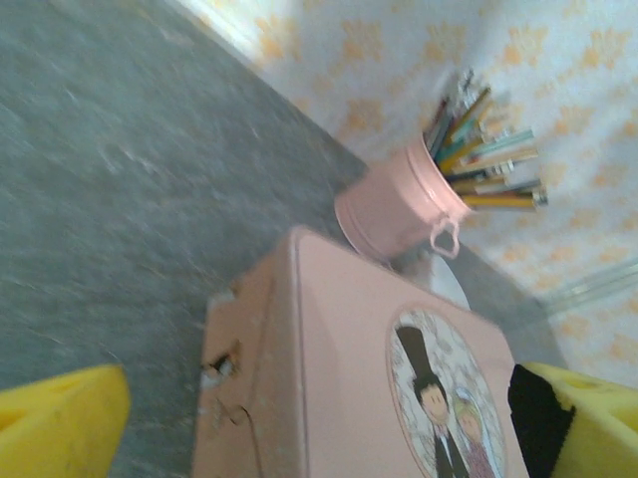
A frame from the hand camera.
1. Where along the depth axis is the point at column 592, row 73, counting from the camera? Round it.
48 centimetres
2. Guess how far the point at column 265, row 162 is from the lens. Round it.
37 centimetres
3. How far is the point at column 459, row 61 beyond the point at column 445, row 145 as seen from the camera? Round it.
12 centimetres
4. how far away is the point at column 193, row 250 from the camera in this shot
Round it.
26 centimetres
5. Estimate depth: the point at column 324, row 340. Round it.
18 centimetres
